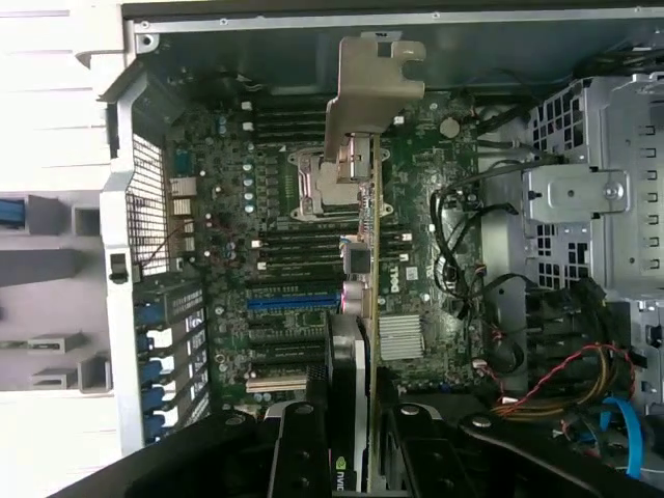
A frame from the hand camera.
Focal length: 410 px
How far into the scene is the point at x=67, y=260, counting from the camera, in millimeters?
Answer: About 416 millimetres
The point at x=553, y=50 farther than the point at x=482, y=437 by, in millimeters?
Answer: About 236 millimetres
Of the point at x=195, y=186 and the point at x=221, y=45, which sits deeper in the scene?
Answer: The point at x=195, y=186
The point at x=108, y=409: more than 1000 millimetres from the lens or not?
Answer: No
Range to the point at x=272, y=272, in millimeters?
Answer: About 412 millimetres
